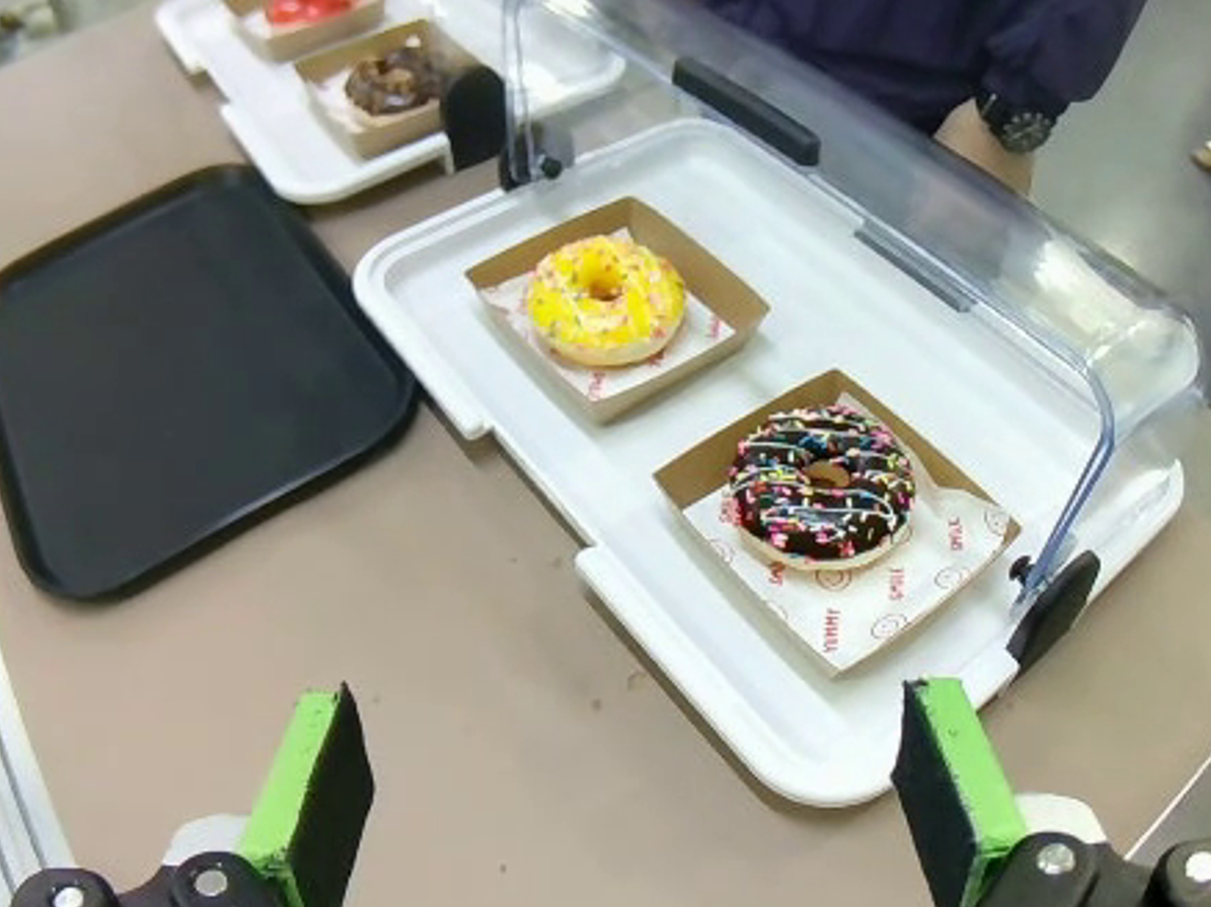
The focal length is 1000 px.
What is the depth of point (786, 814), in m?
0.413
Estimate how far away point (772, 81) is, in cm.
48.2
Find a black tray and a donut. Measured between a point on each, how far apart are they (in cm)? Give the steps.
Black tray: pixel (181, 363), depth ≈ 58.6 cm
Donut: pixel (604, 300), depth ≈ 60.4 cm
Offset in the image plane ≈ 27.8 cm
Depth offset = 60.4 - 58.6 = 1.8 cm
Distance = sqrt(offset in the image plane^2 + depth offset^2) = sqrt(27.8^2 + 1.8^2) = 27.9 cm
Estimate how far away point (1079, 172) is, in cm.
224.3
